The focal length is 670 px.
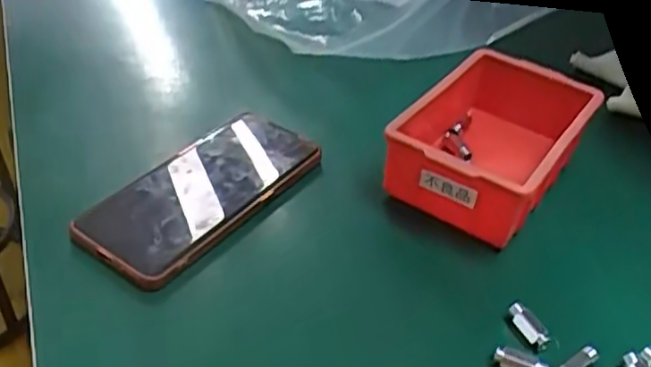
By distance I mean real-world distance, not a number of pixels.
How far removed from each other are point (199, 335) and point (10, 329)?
104.3 cm

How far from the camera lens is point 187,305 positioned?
1.398ft

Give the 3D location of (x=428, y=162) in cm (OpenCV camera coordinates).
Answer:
(6.4, -1.3, 41.8)

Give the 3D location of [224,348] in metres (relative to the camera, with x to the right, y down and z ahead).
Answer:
(-0.072, 0.118, 0.484)

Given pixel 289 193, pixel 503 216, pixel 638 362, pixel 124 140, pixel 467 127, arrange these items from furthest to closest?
1. pixel 124 140
2. pixel 467 127
3. pixel 289 193
4. pixel 503 216
5. pixel 638 362

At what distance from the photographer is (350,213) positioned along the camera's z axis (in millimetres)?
506

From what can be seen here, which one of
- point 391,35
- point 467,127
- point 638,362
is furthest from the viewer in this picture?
point 391,35

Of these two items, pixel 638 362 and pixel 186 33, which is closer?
pixel 638 362

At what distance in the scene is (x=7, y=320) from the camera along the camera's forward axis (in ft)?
4.391

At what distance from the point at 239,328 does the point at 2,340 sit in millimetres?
1078

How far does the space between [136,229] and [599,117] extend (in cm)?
38.9

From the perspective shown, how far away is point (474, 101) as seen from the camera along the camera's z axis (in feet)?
1.757

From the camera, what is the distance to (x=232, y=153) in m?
0.470

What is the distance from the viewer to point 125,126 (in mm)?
658

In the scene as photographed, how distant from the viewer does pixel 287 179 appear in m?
0.460

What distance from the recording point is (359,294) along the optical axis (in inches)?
20.93

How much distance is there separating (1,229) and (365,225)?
133.3cm

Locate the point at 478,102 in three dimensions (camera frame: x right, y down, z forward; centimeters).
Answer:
(12.3, -6.5, 54.0)

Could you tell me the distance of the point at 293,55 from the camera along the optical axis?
649 mm

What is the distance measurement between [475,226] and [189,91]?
0.312 m

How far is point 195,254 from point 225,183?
0.207 feet

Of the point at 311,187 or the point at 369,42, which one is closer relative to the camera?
the point at 311,187

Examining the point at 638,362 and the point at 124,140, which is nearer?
the point at 638,362
